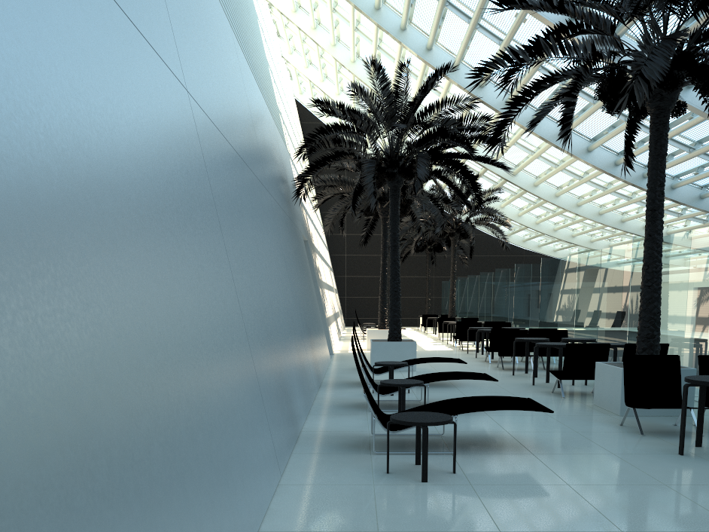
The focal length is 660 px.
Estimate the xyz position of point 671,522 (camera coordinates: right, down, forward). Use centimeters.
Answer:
(222, 176, 432)

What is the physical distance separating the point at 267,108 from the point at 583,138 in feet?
35.8

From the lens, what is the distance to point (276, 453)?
5565 millimetres

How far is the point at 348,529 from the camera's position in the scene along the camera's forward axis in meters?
4.19

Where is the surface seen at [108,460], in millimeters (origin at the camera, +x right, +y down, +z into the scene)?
(-866, 671, 2225)

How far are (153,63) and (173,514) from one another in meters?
3.11

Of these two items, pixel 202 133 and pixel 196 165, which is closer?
pixel 196 165

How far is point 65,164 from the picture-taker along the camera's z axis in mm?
2623

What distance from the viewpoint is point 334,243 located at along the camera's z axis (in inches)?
1566

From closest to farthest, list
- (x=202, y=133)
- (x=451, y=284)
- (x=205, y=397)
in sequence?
(x=205, y=397)
(x=202, y=133)
(x=451, y=284)

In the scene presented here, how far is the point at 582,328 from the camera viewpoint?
47.0ft

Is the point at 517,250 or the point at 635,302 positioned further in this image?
the point at 517,250

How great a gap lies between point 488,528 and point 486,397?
307 centimetres

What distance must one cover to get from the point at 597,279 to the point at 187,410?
41.5 ft

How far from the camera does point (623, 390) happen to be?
8629 millimetres

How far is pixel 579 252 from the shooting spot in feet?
47.3

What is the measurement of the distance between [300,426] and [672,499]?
4184 millimetres

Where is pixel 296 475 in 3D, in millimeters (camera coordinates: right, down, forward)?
(-512, 1826, 5585)

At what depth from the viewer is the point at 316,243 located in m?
24.4

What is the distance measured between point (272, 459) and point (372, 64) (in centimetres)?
1149

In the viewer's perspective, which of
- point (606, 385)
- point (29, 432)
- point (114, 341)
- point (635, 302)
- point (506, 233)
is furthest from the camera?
point (506, 233)

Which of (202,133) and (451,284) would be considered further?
(451,284)

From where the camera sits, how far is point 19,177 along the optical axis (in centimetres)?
221
